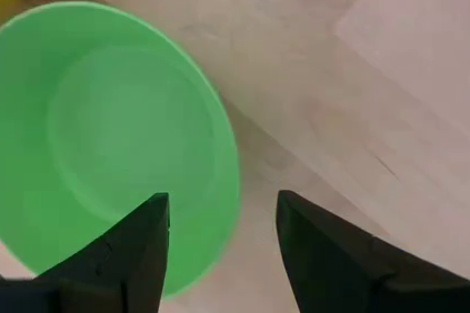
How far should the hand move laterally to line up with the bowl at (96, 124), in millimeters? left: 54 mm
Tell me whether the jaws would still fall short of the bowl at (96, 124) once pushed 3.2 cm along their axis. yes
